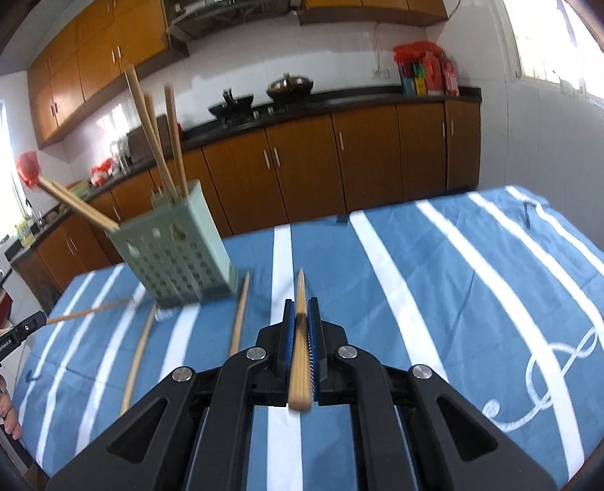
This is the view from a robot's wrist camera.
**Is pixel 300,150 less than 78 cm away from where the picture was taken?**
no

**Given pixel 378,91 and pixel 149,124, return the one closer to the camera.**
pixel 149,124

**Distance of pixel 280,55 from camera < 60 cm?**
no

**Along the viewing direction, how far away is pixel 292,240? Answer in centimeters.**
about 39 cm

**the depth at pixel 241,221? Answer in centimeters.**
about 150 cm

**What depth does the camera see pixel 417,313 at? Answer in centimeters.**
about 22 cm

**I need the actual distance from pixel 149,124 to pixel 292,240, not the on-screen one. Answer in centimeters.**
about 28 cm

**Estimate the true distance between pixel 280,55 and pixel 300,150. Answer in centimeters.**
about 90 cm

